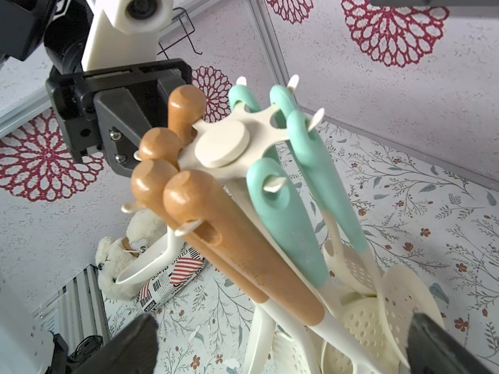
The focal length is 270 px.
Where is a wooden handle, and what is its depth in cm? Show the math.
Location: (186, 99)
Edges: (168, 113), (203, 116)
Size in pixels = sqrt((203 - 168)^2 + (116 - 113)^2) = 35 px
Real size ≈ 1.9 cm
Depth = focal length * real size / size in pixels = 270 * 1.9 / 35 = 14.7 cm
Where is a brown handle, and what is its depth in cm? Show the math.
Location: (161, 145)
Edges: (141, 141), (181, 149)
Size in pixels = sqrt((181 - 141)^2 + (149 - 141)^2) = 41 px
Real size ≈ 2.0 cm
Depth = focal length * real size / size in pixels = 270 * 2.0 / 41 = 13.2 cm
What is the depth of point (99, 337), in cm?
57.0
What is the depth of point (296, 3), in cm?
65.0
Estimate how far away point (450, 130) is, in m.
0.547
